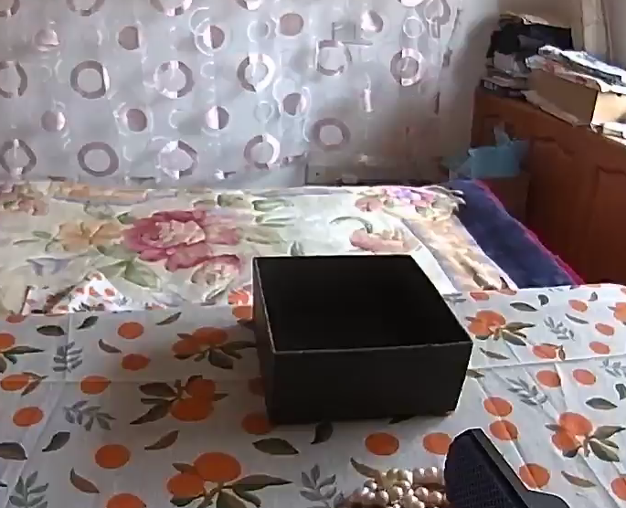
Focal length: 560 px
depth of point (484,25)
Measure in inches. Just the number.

87.3

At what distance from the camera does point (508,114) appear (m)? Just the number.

2.120

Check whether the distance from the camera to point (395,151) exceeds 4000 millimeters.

no

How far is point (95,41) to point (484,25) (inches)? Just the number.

62.9

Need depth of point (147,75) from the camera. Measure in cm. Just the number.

198.9

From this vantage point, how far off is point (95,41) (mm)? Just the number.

1883

